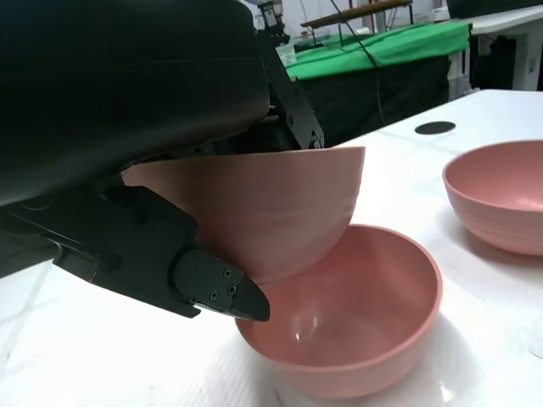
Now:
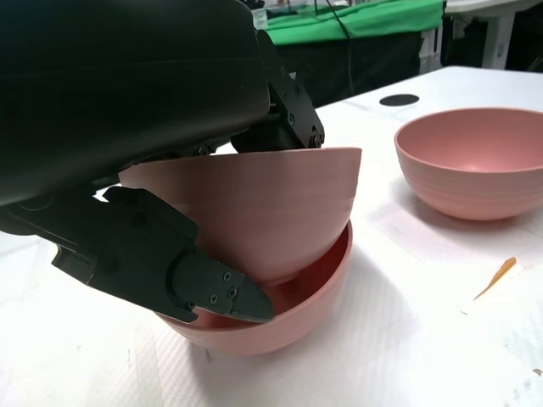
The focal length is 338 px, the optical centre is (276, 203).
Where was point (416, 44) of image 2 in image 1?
[443, 67]
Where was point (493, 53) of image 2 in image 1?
[524, 69]
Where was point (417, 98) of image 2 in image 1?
[453, 125]
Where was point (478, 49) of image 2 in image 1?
[507, 66]
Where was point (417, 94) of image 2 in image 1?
[453, 121]
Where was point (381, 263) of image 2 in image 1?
hidden
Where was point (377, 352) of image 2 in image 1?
[448, 395]
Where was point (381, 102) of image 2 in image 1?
[416, 130]
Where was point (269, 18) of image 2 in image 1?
[296, 52]
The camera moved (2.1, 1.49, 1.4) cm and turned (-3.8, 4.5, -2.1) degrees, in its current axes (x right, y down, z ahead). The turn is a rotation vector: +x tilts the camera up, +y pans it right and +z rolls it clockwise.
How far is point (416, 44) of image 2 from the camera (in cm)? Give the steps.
Same point in image 1: (443, 67)
Lens distortion: small
With the camera's turn undone = (443, 67) rotated by (3.8, -4.5, 2.1) degrees = (420, 51)
Shift in y = 51 − 44 = 7 px, too small to triangulate
Depth by eye ≈ 93.8 cm
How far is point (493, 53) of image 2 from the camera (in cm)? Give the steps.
Same point in image 1: (524, 69)
Lens distortion: small
With the camera's turn undone = (524, 69) rotated by (3.8, -4.5, 2.1) degrees = (496, 59)
Shift in y = 59 − 53 = 6 px, too small to triangulate
Depth by eye ≈ 114.6 cm
